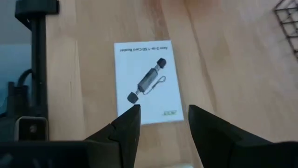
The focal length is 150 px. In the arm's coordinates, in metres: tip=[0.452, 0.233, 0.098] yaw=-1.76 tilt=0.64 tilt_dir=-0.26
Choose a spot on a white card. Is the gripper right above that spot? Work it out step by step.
White card: at (148, 82)
Where the gripper would land: (154, 118)
Offset right in the picture: about -0.007 m
Offset up in the picture: about 0.049 m
Picture right, in the arm's axes = (cos(yaw), sin(yaw)) = (cos(-1.76), sin(-1.76)) = (-0.188, -0.982)
Picture up, in the arm's axes = (-sin(yaw), cos(yaw)) = (0.982, -0.188)
Move = offset right * picture right + offset up * picture up = -0.007 * (-0.188, -0.982) + 0.049 * (0.982, -0.188) = (0.049, -0.002) m
Target = tip + move = (0.452, 0.233) + (0.049, -0.002) = (0.501, 0.231) m
Length of the move = sqrt(0.049^2 + (-0.002)^2) = 0.049 m
Lined up (within 0.02 m)? 0.049 >= 0.02, so no
